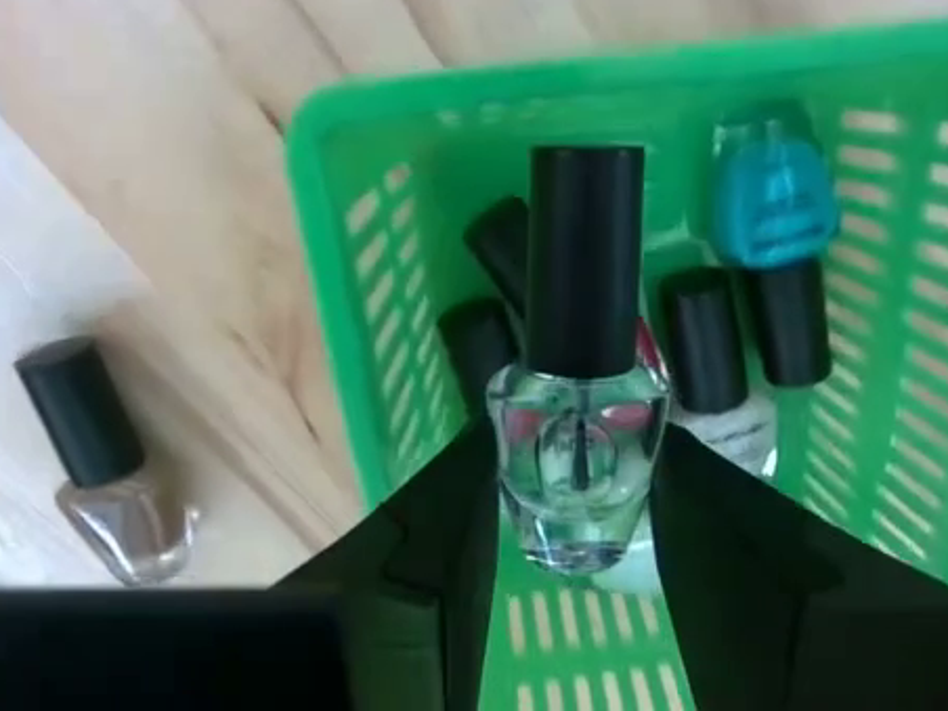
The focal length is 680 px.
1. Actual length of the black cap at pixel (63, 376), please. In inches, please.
1.3
